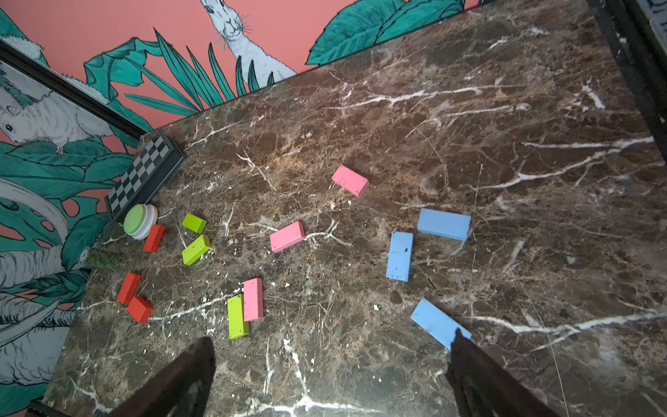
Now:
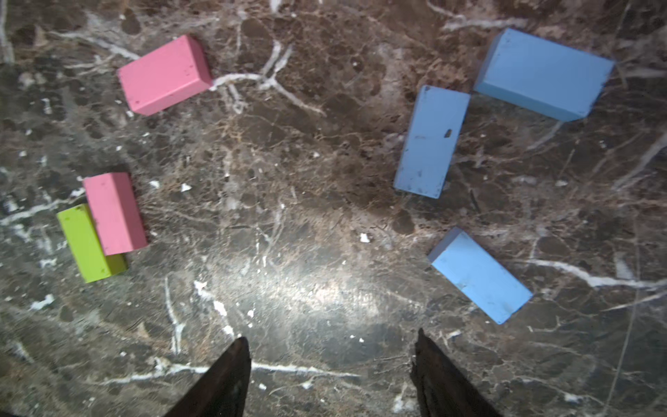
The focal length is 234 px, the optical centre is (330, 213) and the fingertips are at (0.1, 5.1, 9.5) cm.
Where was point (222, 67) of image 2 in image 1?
[310, 230]
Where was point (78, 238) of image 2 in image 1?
[233, 312]
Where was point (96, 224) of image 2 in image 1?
[244, 304]
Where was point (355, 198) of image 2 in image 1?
[369, 285]
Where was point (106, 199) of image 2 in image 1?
[252, 291]
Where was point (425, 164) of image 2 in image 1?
[398, 264]
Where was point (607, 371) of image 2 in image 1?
[557, 404]
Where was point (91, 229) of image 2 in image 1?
[241, 307]
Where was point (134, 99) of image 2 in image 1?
[273, 245]
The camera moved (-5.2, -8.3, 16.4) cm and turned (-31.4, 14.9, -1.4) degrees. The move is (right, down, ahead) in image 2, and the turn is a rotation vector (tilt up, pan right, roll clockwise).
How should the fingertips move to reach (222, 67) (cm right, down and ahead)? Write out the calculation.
Same point in image 1: (310, 230)
Lens distortion: small, but non-square pixels can throw off triangulation
Depth by eye ≈ 17.0 cm
Right of the camera ≈ -7.8 cm
Down from the camera ≈ -9.9 cm
From the fingertips = (right, down, depth) - fingertips = (-7.8, -9.9, 17.0) - (0.1, 5.1, 9.5) = (-7.9, -15.0, 7.5) cm
Would the fingertips close on that exact spot? no
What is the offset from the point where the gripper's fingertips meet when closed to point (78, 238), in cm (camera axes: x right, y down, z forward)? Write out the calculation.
Same point in image 1: (233, 312)
Lens distortion: small
Without the rotation = (233, 312) rotated by (31.4, -14.9, 1.4) degrees = (160, 179)
Shift in x = 160 - 78 = 82 px
Pixels from centre = 160 - 330 = -170 px
Depth = (focal length * move right - pixels from centre * move ahead) / shift = (234 * (-5.2) - (-170) * 16.4) / 82 = (-1216.8 - (-2788)) / 82 = 1571.2 / 82 = 19.2 cm
Right of the camera ≈ -20.7 cm
Down from the camera ≈ 1.8 cm
From the fingertips = (right, down, depth) - fingertips = (-20.7, 1.8, 19.2) - (0.1, 5.1, 9.5) = (-20.8, -3.3, 9.7) cm
Would the fingertips close on that exact spot? no
